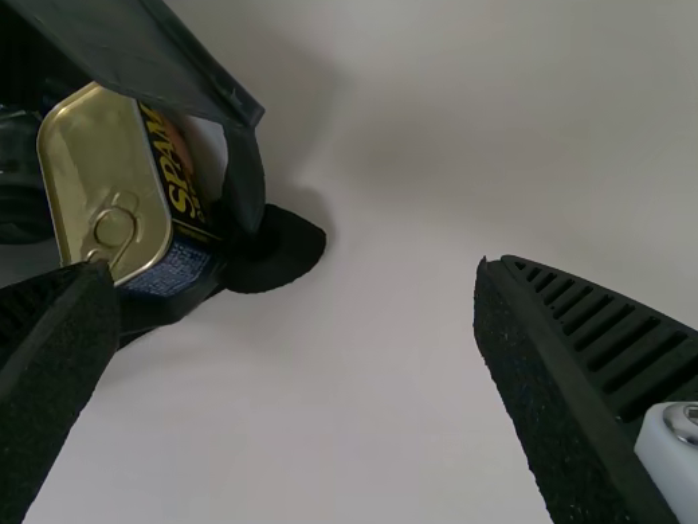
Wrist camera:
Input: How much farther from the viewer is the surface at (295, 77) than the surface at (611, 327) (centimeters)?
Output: 17.6 cm
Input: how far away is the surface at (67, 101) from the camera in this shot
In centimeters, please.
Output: 24.0 cm
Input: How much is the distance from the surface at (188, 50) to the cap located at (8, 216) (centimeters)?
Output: 12.0 cm
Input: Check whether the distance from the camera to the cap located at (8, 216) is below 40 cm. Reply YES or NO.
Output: YES
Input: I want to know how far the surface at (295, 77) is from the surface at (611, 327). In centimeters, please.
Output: 21.7 cm
